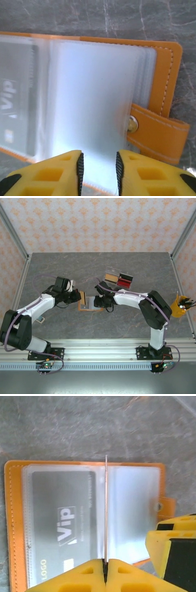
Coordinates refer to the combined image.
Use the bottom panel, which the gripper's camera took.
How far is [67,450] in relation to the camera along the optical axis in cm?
17.6

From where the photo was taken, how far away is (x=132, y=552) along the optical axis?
20.4 centimetres

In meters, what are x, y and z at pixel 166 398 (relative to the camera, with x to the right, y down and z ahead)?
(0.077, -0.107, 0.237)

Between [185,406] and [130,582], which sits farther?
[185,406]

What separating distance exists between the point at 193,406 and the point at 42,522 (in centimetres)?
23.1

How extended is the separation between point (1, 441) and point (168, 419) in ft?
0.589

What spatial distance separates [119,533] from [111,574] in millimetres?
120

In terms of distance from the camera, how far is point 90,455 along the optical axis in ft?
0.618

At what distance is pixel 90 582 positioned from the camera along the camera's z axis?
7.1 centimetres

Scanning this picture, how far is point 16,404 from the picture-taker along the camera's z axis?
6.01 inches

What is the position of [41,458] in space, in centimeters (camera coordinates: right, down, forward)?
(-4.3, -2.7, 16.5)

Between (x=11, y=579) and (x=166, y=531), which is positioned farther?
(x=166, y=531)

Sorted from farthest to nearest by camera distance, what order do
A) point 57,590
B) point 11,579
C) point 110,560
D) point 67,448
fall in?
point 67,448 → point 11,579 → point 110,560 → point 57,590

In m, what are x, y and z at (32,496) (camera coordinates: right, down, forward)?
(-0.047, 0.002, 0.153)

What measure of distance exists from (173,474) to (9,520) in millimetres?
185

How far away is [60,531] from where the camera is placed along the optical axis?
0.166 m

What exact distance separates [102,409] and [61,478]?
76 mm

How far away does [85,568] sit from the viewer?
8.2cm

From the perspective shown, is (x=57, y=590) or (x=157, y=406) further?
(x=157, y=406)

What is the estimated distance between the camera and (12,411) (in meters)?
0.151

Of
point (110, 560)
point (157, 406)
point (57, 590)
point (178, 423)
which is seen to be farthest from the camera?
point (178, 423)

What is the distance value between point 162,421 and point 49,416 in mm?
131

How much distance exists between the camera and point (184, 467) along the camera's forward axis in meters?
0.260
